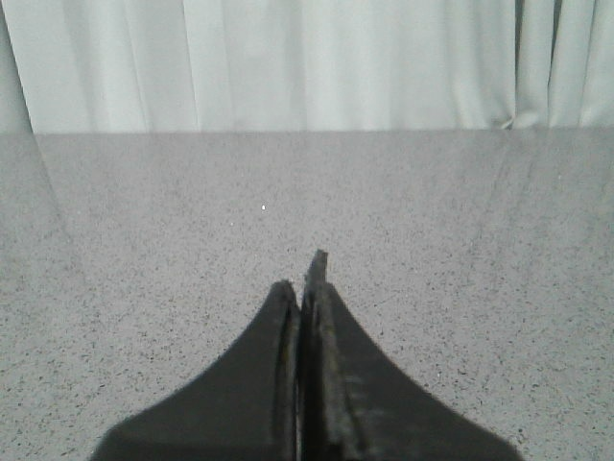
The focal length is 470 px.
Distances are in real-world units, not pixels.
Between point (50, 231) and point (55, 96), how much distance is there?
1.237 feet

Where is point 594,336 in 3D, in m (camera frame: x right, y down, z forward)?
(0.216, 0.096, 0.358)

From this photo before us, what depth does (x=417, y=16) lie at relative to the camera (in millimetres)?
715

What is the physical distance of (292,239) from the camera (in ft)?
1.623

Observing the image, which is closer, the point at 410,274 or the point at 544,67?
the point at 410,274

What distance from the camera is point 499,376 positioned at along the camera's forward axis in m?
0.328

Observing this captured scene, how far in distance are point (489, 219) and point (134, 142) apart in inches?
22.08

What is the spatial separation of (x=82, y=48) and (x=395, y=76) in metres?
0.506

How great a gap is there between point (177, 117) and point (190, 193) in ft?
0.838

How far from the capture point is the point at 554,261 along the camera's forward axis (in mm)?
448

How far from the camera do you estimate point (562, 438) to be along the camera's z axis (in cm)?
28.4

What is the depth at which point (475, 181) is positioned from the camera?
61.2 centimetres

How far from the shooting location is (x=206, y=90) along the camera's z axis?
0.776 meters

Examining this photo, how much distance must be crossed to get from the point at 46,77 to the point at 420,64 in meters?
0.613

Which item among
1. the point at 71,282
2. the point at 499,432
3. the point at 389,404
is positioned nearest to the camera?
the point at 389,404

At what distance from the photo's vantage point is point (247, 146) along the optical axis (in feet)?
2.454

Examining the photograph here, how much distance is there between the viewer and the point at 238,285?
0.427 m

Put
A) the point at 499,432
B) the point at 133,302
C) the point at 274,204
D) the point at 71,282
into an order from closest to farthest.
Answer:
1. the point at 499,432
2. the point at 133,302
3. the point at 71,282
4. the point at 274,204

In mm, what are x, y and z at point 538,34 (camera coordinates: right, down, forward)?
(348, -264, 716)

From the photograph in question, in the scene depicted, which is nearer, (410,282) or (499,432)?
(499,432)

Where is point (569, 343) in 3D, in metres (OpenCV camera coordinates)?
(0.195, 0.100, 0.353)

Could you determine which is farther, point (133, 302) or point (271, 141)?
point (271, 141)

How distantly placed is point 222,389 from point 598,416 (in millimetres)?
316
